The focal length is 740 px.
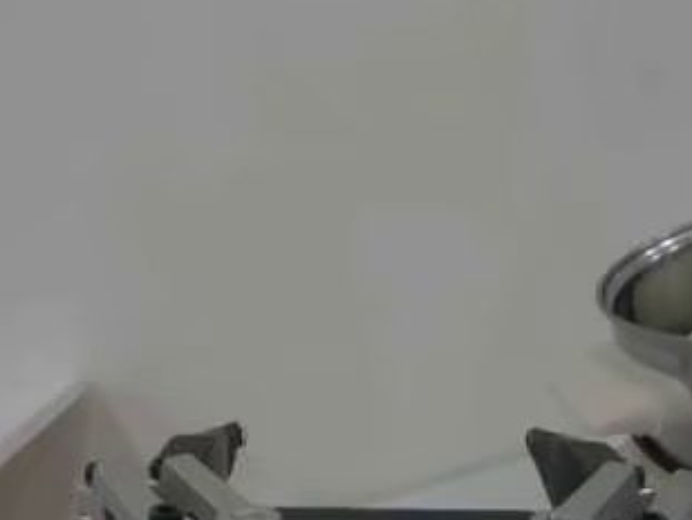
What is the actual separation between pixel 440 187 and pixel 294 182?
136mm

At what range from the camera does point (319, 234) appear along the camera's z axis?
0.701 m

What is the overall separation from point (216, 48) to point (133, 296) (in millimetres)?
252

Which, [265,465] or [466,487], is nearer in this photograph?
[466,487]

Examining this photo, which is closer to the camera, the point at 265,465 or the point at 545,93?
the point at 545,93

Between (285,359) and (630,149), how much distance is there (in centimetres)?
37.9

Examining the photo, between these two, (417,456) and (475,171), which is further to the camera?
(417,456)

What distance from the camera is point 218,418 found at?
740 mm

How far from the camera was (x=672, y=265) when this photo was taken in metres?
0.463

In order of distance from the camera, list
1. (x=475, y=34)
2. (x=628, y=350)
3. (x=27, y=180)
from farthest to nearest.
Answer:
1. (x=27, y=180)
2. (x=475, y=34)
3. (x=628, y=350)

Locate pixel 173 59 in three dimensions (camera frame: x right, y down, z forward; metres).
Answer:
(-0.160, -0.186, 0.687)

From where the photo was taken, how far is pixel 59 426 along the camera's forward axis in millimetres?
753

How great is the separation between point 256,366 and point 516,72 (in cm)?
37.0

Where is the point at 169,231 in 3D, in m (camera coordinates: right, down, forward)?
(-0.170, -0.027, 0.713)

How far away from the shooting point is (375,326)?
711 millimetres

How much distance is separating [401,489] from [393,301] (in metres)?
0.189

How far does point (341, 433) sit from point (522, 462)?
17.8cm

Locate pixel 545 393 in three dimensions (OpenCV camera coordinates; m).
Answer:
(0.193, 0.129, 0.709)

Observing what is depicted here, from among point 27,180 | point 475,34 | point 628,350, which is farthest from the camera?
point 27,180

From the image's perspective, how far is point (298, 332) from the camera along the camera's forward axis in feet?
2.358

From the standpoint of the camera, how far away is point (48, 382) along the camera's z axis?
74.1 cm

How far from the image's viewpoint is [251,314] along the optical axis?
0.720 metres

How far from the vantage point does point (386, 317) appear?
27.92 inches
